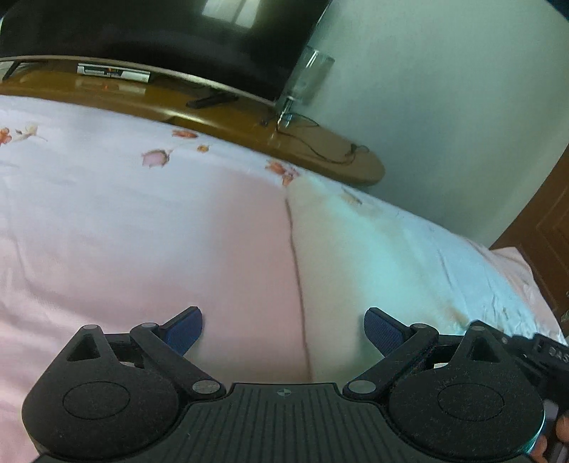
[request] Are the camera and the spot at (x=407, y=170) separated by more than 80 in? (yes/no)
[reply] No
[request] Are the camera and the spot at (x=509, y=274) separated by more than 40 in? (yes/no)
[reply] No
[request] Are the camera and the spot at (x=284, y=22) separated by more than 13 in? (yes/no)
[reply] Yes
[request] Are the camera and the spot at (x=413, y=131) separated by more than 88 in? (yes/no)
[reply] No
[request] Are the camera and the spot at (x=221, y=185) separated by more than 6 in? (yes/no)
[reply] Yes
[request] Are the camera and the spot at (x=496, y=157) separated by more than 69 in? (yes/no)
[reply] No
